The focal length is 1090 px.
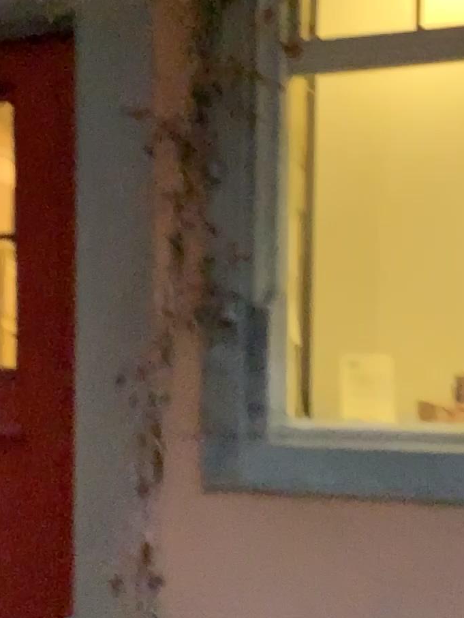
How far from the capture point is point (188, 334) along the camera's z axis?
273 cm

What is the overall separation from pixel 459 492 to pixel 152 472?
762 millimetres

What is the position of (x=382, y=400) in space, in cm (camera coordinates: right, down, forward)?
(46, 28, 331)

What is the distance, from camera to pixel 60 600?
10.1 feet

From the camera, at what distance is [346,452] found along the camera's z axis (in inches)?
102

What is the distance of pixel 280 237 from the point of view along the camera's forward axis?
290 centimetres

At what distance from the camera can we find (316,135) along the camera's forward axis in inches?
139

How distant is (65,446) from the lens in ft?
10.1

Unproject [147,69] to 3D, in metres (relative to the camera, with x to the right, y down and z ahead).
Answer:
(-0.21, -0.60, 2.80)

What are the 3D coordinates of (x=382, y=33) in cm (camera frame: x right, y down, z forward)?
(41, -75, 302)

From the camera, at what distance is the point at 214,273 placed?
2727 mm

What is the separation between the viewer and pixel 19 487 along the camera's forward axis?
3.11 meters

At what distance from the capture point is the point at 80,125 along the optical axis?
298 centimetres
